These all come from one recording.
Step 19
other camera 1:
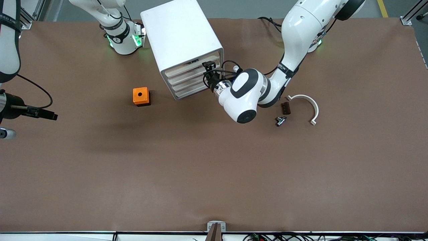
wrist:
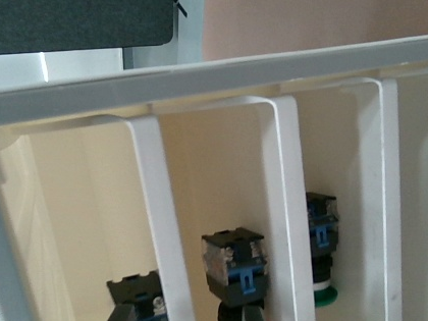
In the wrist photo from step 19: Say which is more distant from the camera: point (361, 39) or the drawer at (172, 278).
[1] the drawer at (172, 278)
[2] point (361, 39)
2

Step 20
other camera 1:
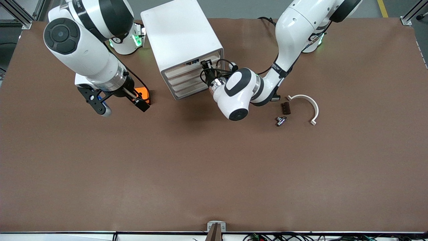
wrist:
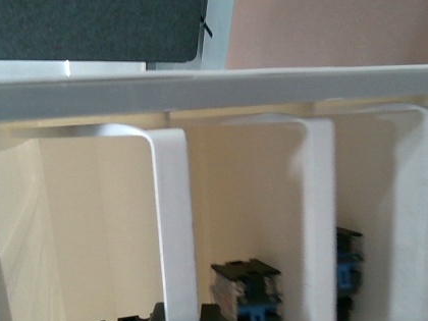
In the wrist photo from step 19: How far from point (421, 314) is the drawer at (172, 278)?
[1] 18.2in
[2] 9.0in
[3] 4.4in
2

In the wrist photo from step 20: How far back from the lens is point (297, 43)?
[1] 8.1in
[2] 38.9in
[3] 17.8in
3

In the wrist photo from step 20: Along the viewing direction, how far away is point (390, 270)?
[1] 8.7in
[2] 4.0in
1

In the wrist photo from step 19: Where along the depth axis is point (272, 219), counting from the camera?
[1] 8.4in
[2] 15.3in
1

